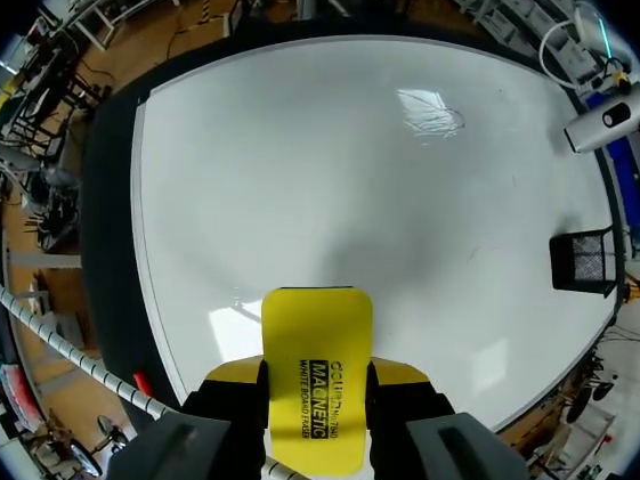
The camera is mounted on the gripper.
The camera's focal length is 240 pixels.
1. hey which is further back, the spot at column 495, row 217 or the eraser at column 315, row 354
the spot at column 495, row 217
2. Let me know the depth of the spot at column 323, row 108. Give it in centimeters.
roughly 22.6 centimeters
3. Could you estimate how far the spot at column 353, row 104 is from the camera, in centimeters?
roughly 22.7 centimeters
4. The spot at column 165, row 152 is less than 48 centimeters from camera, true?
yes
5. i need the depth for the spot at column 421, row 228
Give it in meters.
roughly 0.214 meters
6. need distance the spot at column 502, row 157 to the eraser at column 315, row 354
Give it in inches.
roughly 12.1 inches
